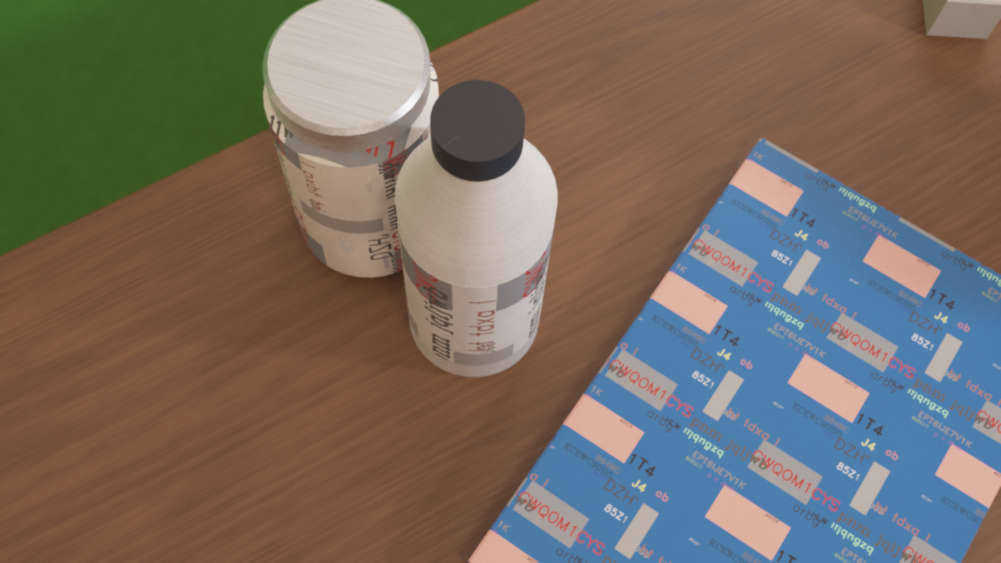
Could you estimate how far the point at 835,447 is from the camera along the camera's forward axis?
47.3 cm

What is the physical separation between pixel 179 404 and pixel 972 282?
1.129 ft

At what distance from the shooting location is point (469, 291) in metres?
0.420

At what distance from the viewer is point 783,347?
0.490 meters

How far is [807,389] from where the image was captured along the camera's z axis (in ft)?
1.585

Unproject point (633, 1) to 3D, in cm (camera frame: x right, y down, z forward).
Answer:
(6.7, -14.1, 58.9)

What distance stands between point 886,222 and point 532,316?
16.7 cm

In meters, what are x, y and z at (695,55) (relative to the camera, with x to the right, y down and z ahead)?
(0.096, -0.112, 0.576)

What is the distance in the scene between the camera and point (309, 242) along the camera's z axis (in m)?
0.512

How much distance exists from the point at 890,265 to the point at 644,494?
0.151m

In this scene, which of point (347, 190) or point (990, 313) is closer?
point (347, 190)

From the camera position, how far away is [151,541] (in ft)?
1.556

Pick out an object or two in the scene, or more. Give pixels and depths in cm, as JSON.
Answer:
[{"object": "bottle", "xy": [475, 231], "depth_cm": 39.1}]

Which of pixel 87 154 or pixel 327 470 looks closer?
pixel 327 470

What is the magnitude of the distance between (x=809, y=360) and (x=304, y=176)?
221mm

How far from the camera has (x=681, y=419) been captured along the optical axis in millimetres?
477

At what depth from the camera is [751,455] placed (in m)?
0.471
